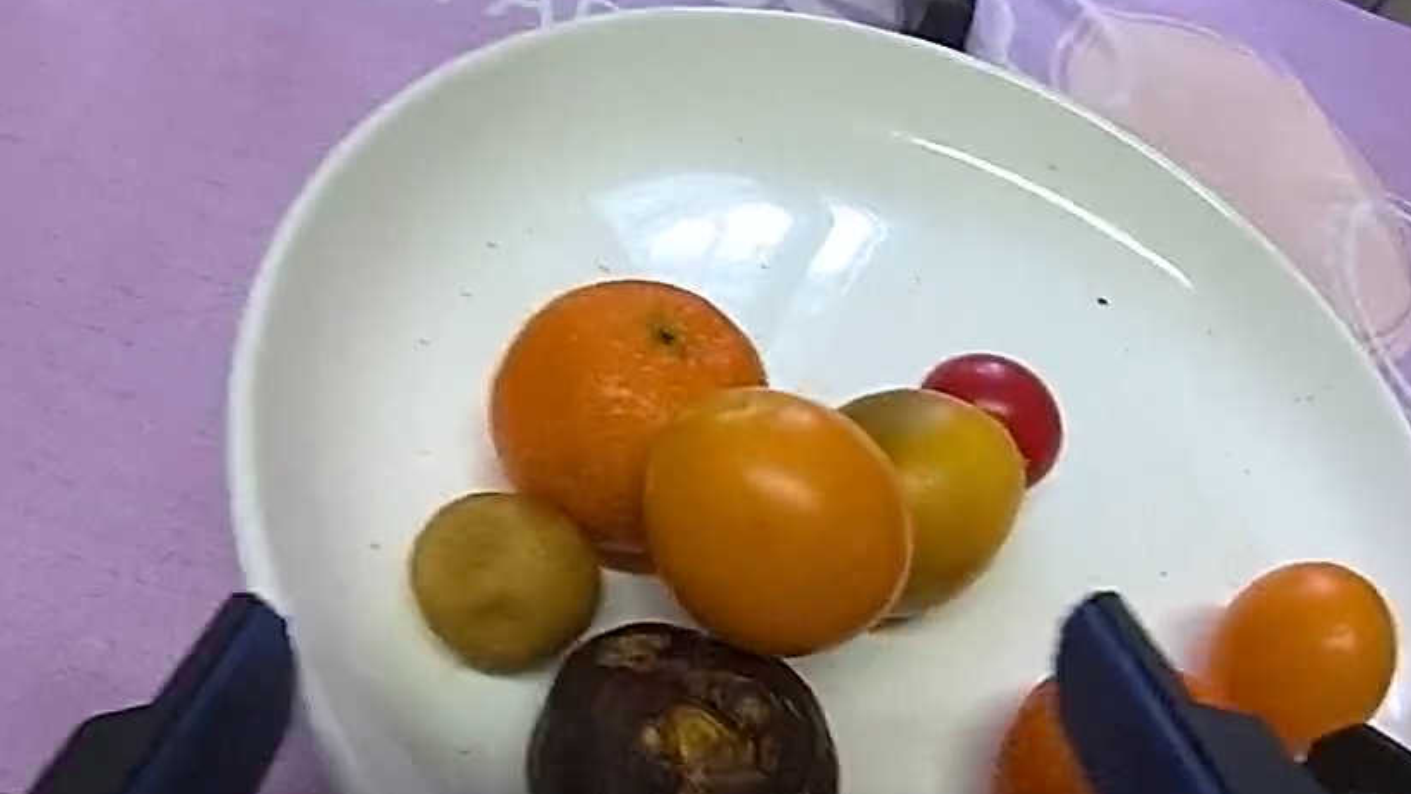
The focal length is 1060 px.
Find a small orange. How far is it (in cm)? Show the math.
Position in the image: (777, 512)
Endpoints: (736, 389), (816, 649)
Size in the image = √((816 − 736)² + (649 − 389)²) = 272 px
Actual size ≈ 3.8 cm
Distance = focal length × actual size ÷ size in the image = 1060 × 3.8 ÷ 272 = 14.8 cm
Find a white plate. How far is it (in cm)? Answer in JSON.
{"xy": [882, 200], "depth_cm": 26.5}
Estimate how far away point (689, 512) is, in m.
0.141
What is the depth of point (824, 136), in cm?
26.8
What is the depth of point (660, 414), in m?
0.160
